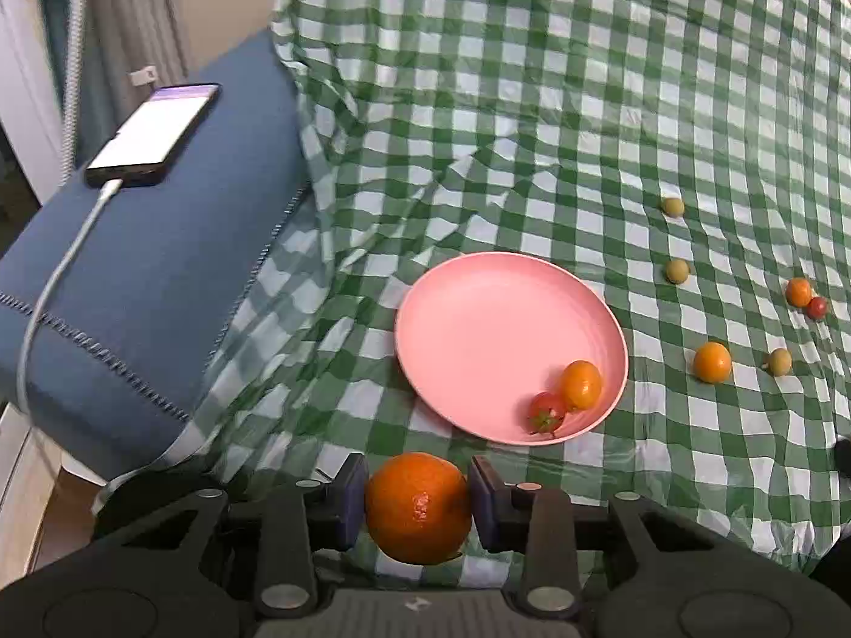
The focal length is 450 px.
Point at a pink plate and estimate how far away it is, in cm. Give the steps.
Location: (487, 329)
Endpoints: (401, 307), (622, 390)
Apparent size = √((622 − 401)² + (390 − 307)²) = 236 px
True size ≈ 19.6 cm
Distance from the camera = focal length × true size ÷ apparent size = 450 × 19.6 ÷ 236 = 37.4 cm
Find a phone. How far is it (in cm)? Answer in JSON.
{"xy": [140, 154], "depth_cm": 27.6}
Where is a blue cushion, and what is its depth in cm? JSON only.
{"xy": [146, 299], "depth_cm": 25.2}
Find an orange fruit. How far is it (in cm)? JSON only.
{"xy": [417, 499], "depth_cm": 12.3}
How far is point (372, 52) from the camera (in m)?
0.513
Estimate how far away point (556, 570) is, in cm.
6.6
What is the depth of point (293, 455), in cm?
31.9
